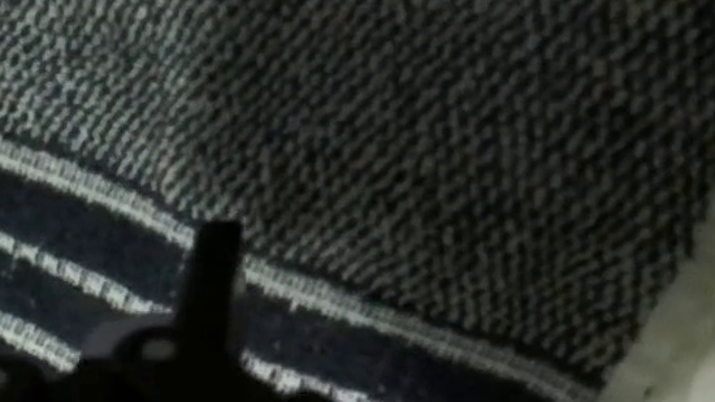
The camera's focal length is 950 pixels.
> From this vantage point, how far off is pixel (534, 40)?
16.0cm.
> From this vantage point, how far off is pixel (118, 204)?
19.4cm.
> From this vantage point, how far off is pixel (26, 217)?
20.1cm.
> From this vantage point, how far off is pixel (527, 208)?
16.6cm.
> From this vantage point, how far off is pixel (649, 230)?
16.2cm.
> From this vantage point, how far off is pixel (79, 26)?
18.8cm.
